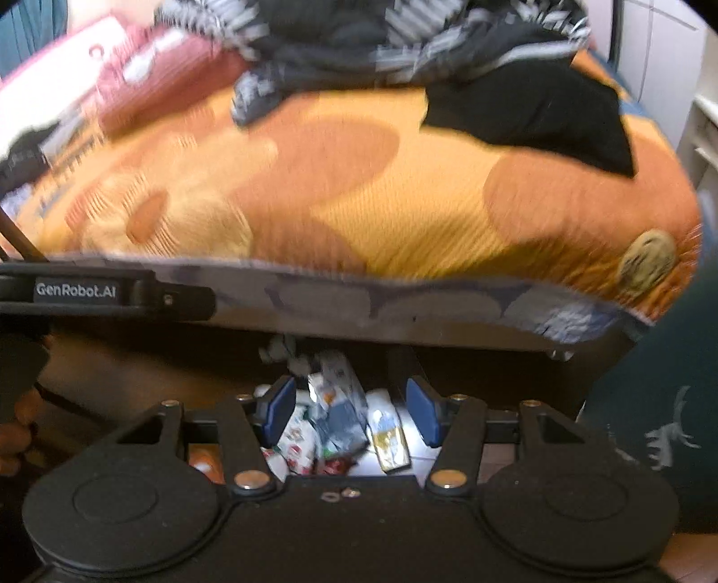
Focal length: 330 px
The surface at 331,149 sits 31 centimetres from the camera.
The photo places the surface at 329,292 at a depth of 33 centimetres.
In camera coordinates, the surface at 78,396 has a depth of 69 centimetres.
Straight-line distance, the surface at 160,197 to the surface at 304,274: 22 centimetres.
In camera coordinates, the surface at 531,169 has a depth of 24 centimetres.
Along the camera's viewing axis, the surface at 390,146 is 29 centimetres out.
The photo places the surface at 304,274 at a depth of 31 centimetres.
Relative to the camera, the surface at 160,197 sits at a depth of 35 centimetres.
